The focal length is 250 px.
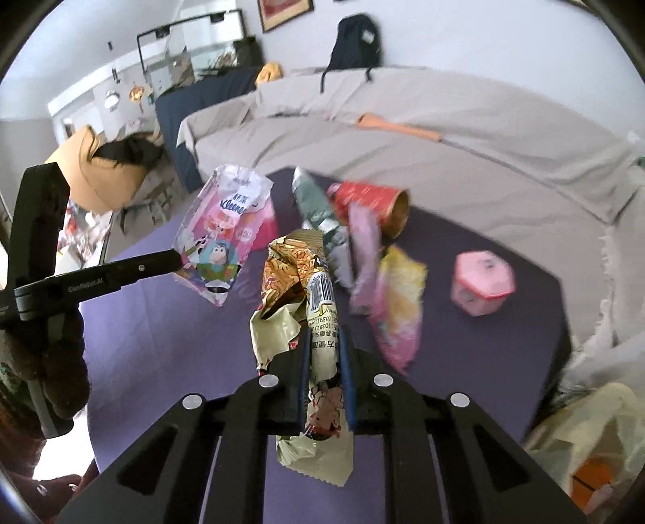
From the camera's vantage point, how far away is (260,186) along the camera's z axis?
187mm

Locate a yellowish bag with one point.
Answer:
(593, 443)

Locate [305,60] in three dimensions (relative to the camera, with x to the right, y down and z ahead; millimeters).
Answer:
(-131, -1482, 1283)

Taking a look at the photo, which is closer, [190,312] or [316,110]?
[190,312]

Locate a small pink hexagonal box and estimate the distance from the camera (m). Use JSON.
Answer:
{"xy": [482, 282], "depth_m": 0.201}

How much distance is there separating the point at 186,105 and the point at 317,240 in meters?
2.085

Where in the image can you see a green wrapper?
(323, 226)

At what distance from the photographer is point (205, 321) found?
24.2 centimetres

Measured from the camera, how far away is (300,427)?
0.204 feet

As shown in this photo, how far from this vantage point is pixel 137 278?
0.155 metres

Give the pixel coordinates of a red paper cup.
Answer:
(371,202)

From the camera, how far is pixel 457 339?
20.0 cm

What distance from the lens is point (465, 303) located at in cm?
21.9

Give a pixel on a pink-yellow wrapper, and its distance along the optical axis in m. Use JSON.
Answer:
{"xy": [397, 306], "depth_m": 0.225}

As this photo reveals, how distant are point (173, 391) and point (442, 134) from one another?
3.272ft

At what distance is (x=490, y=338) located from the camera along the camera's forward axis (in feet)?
0.637

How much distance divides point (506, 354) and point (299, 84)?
1.605 meters

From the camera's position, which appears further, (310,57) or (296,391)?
(310,57)

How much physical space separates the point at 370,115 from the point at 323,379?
3.745 feet

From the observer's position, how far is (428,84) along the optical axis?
2.216 feet

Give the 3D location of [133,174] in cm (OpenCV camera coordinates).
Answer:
(-151.8, -77.0, 144.9)
